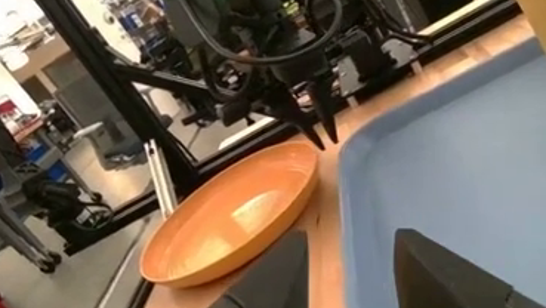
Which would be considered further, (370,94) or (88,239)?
(88,239)

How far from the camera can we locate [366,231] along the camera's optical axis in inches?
16.26

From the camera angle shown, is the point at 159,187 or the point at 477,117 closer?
the point at 477,117

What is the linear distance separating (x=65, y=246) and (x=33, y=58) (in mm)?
4452

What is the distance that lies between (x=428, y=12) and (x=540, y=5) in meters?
2.333

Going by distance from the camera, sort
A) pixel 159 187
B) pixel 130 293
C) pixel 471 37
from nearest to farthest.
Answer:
pixel 130 293
pixel 471 37
pixel 159 187

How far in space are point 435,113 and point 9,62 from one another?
5013 millimetres

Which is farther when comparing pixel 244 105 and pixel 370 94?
pixel 370 94

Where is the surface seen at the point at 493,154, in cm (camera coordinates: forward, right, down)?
(41.2, 19.6, 0.1)

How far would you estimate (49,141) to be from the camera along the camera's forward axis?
4.439 metres

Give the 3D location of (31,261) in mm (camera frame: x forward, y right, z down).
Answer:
(3879, -1875, 842)

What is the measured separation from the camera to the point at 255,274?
3.10 inches

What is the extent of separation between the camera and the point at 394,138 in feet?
1.816

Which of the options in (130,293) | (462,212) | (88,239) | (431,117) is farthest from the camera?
(88,239)

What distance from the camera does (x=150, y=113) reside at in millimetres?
806

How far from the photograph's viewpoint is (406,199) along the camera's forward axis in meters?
0.432

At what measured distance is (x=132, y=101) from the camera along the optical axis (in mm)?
789

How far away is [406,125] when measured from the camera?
1.854ft

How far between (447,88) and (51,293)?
3732 millimetres

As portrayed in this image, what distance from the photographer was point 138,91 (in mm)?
803

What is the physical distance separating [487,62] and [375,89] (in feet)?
0.685

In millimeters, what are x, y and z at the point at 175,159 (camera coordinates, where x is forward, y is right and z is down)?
(820, -161, 9)
